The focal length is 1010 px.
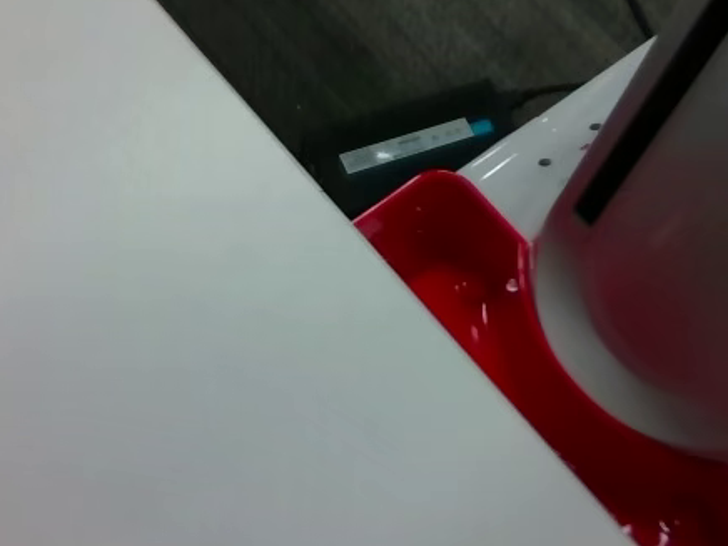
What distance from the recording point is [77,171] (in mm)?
233

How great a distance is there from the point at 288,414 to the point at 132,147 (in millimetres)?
74

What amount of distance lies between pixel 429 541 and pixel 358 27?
1063 mm

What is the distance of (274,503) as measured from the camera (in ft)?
0.68

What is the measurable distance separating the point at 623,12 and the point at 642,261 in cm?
74.1

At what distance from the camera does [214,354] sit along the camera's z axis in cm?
21.9

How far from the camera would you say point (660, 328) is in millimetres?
623

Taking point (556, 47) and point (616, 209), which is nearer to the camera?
point (616, 209)

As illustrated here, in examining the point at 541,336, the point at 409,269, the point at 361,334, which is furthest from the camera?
the point at 409,269

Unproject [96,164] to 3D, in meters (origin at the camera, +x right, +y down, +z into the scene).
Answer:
(-0.063, -0.025, 0.234)

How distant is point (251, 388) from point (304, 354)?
14 mm

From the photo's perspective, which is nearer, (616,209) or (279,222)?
(279,222)

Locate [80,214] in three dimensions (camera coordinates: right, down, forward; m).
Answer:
(-0.065, -0.013, 0.229)

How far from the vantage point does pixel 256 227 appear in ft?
0.77

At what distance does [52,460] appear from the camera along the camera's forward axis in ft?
0.68

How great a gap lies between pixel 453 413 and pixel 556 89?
3.388 feet

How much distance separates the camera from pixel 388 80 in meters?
1.19

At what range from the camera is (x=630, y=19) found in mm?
1259

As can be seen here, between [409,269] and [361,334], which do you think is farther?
[409,269]

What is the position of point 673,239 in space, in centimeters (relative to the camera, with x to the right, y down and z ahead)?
(16.8, -1.8, 57.3)

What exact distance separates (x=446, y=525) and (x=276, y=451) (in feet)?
0.12

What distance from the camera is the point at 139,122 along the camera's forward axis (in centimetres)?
24.0

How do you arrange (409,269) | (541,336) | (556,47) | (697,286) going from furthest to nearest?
(556,47) > (409,269) > (541,336) > (697,286)
